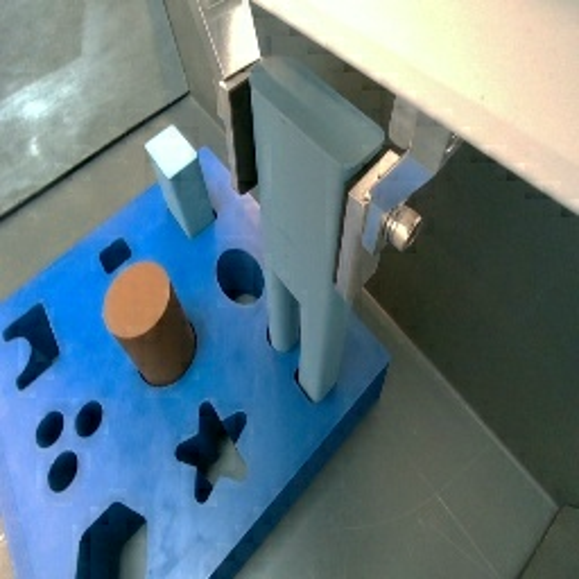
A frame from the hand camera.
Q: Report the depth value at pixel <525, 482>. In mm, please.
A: I'd say 236 millimeters.
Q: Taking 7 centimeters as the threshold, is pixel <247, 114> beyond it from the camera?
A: Yes.
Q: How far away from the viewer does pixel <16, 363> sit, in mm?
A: Close to 255 millimeters.
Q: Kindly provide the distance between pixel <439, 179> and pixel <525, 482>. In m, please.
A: Approximately 0.164 meters.
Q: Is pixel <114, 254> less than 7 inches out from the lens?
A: No.
